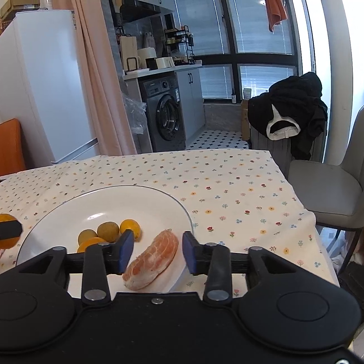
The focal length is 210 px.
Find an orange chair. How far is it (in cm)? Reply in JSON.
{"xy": [2, 148], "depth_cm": 96.8}
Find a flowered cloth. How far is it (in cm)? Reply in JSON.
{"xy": [235, 191], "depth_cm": 29.8}
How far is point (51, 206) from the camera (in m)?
0.350
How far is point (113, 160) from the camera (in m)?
0.474
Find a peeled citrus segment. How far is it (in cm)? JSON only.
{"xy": [154, 259], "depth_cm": 18.7}
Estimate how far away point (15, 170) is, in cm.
93.6
